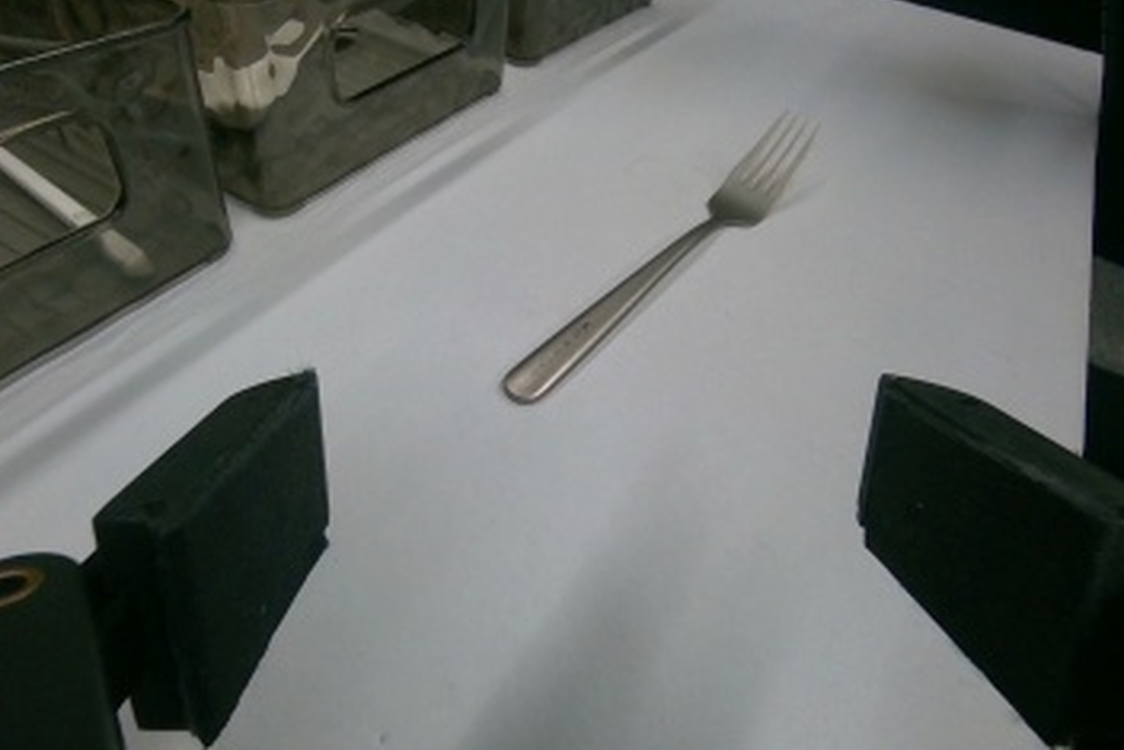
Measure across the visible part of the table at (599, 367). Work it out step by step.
Real size ≈ 34.1 cm
Edge pixels: (36, 367), (1084, 367)
Size in the image = 1084 - 36 = 1048 px
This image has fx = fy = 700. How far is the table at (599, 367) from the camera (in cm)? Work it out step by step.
Depth = focal length × real size / size in the image = 700 × 34.1 / 1048 = 22.8 cm
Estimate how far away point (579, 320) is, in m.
0.230
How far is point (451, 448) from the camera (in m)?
0.191
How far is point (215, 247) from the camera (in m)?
0.229
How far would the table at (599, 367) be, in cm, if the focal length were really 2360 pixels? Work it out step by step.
Depth = focal length × real size / size in the image = 2360 × 34.1 / 1048 = 76.8 cm
